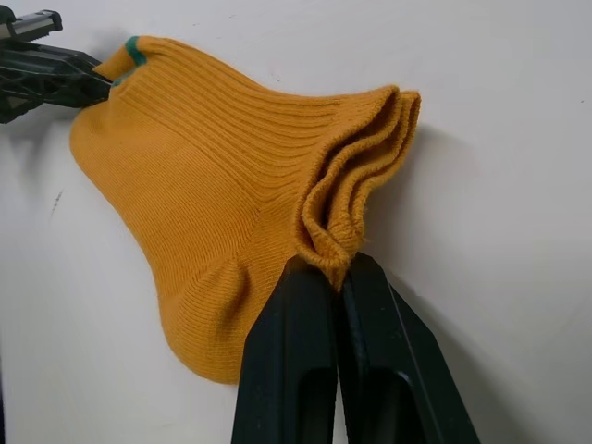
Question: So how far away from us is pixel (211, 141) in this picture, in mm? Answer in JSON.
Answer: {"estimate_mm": 143}

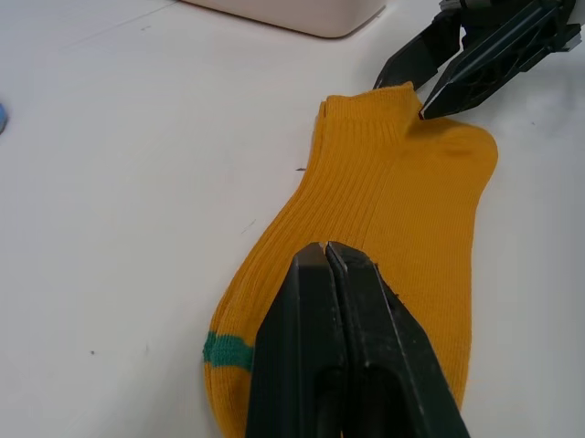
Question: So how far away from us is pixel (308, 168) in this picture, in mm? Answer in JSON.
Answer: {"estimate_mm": 181}

